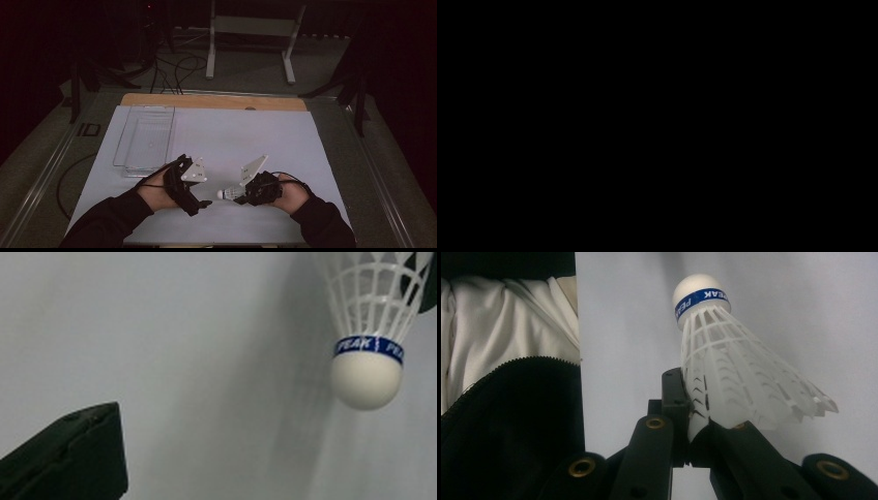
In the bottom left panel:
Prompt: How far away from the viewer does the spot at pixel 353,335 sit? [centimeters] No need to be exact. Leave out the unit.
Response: 13

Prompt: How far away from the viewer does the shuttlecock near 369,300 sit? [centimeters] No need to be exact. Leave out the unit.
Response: 13

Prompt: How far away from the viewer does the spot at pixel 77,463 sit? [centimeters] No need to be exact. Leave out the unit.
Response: 7

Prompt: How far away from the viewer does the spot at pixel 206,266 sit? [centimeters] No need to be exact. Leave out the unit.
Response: 30

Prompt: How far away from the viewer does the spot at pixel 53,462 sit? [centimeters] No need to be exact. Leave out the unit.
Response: 7

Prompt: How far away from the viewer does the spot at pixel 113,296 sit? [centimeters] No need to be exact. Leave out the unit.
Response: 30

